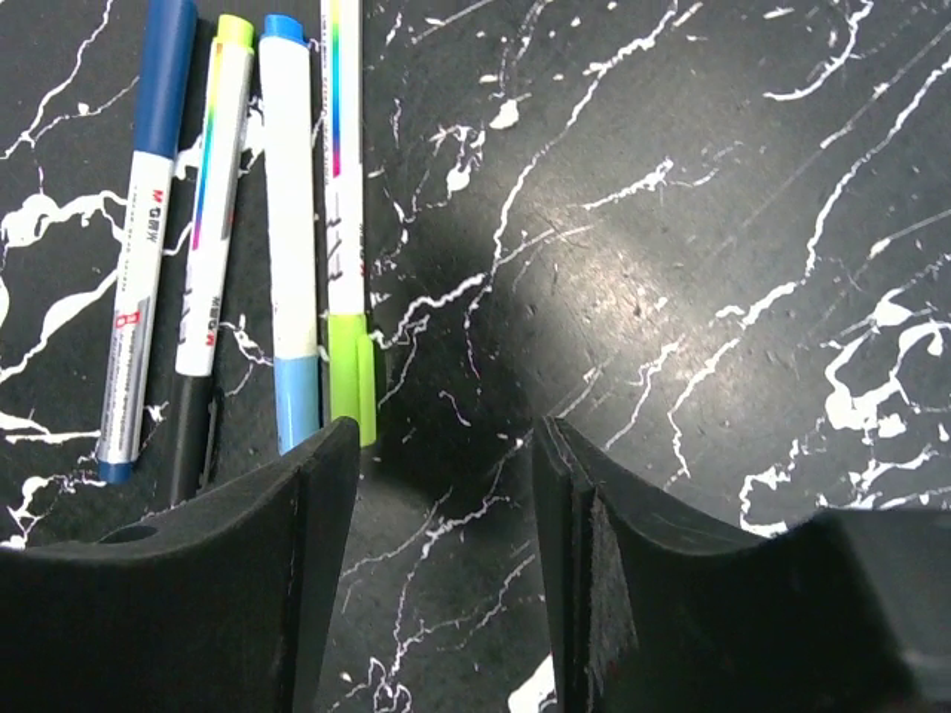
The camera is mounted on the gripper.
Query: After turning this image 90 degrees to the left, is the dark blue cap near (164,89) in the top or bottom half?
Result: bottom
Query: Suppose the image is cut in two down the middle and only the right piece is saved. Is the lime-green cap near (235,30) in the saved piece?
Result: no
Query: If a wipe transition reveals the image starting from the right edge, is the gripper revealed after or before the lime-green cap near (235,30)?
Result: before
